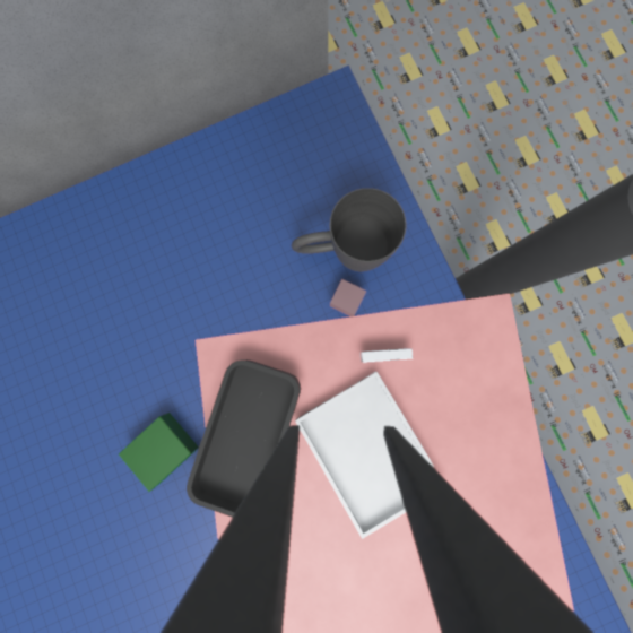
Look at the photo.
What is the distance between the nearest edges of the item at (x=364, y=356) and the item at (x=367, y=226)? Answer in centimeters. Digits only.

8.8

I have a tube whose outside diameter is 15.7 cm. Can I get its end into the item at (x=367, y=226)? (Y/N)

N

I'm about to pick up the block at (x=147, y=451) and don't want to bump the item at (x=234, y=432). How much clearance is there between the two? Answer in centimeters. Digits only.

0.7

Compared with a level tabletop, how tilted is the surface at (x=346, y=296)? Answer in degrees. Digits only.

0

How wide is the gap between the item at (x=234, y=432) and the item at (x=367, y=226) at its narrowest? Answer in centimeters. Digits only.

12.6

